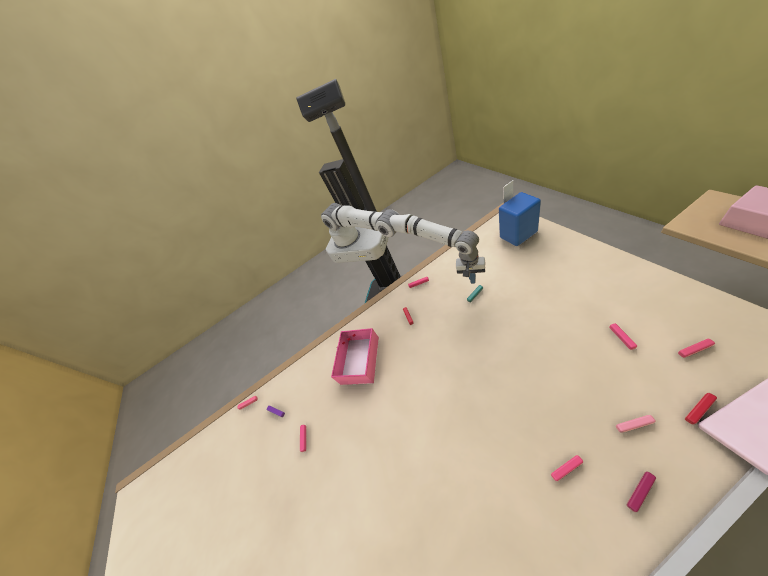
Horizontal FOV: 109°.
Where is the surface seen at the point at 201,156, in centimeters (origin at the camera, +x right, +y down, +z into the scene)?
(-149.0, -107.4, 224.8)

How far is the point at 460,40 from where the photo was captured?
2.496 meters

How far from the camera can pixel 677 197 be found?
73.20 inches

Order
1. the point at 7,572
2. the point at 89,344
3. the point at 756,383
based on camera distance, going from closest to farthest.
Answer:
the point at 756,383
the point at 7,572
the point at 89,344

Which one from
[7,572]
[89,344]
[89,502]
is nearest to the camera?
[7,572]

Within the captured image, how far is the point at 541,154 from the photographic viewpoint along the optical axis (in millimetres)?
2512

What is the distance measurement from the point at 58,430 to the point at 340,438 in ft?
9.082

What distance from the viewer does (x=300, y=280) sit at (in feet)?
10.117

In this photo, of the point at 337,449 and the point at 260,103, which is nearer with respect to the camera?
the point at 337,449

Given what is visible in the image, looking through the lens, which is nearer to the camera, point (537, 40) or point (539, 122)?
point (537, 40)

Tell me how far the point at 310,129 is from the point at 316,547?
112.83 inches

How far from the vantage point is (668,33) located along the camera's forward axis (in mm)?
1459

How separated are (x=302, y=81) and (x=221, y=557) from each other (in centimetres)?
300.3

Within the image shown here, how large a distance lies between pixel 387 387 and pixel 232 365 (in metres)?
2.099

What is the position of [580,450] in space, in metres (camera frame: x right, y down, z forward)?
(0.586, 0.485, 0.822)

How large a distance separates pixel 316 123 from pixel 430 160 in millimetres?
1454

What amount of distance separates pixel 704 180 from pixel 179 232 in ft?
12.720

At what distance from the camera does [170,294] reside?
270.1cm

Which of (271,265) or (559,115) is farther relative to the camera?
(271,265)

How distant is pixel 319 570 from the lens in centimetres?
85.2

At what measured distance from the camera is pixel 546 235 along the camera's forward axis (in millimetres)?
1354

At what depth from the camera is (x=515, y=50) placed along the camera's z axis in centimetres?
215.3

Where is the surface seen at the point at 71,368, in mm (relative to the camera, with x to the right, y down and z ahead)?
(-2968, 764, 2614)
